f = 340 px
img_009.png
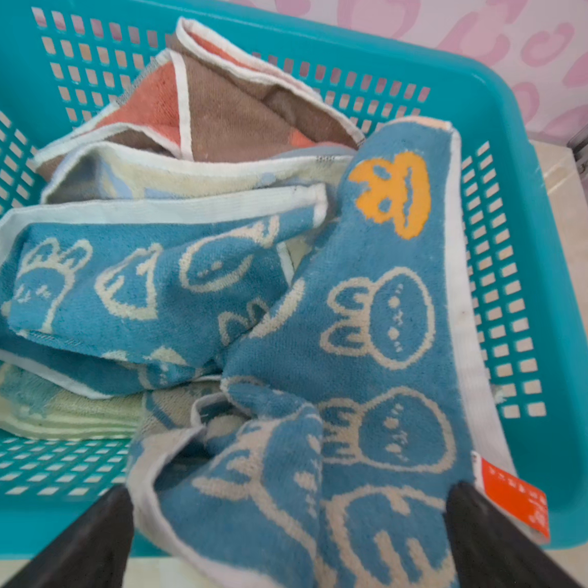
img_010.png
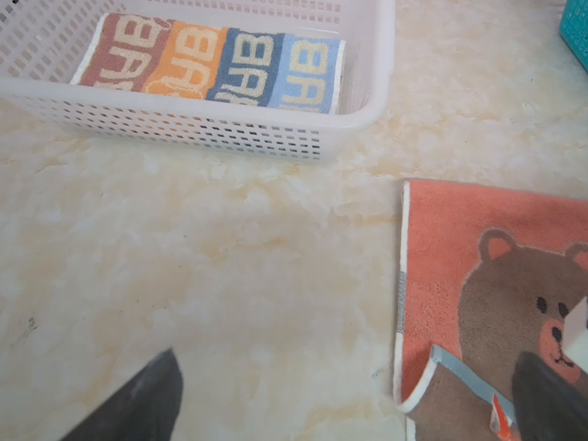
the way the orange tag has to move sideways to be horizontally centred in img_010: left.
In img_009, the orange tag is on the right.
